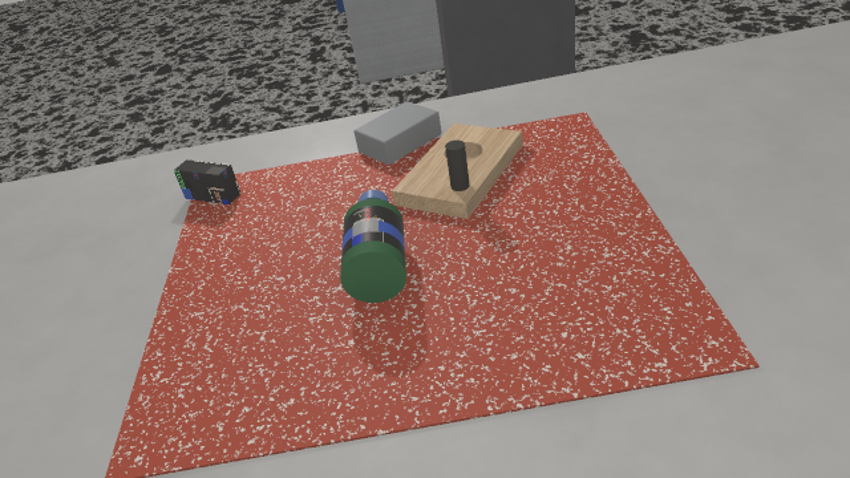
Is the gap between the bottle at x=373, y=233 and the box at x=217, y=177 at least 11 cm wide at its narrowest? yes
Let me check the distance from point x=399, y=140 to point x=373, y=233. 22 cm
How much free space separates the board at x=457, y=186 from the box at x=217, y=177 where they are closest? 18 cm
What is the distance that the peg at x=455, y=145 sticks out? 5 cm
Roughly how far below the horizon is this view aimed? 36°
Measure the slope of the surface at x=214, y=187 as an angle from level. 90°
